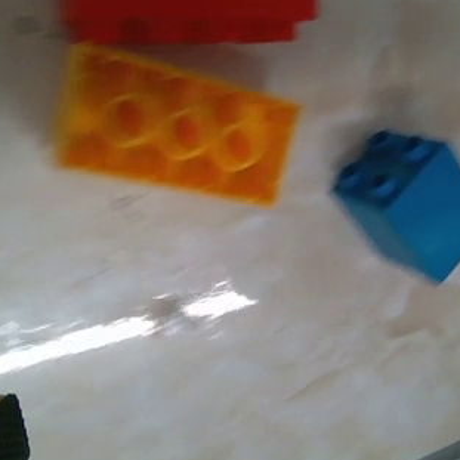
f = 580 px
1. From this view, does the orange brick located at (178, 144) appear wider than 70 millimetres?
No
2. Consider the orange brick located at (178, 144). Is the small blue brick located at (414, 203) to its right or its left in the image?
Right
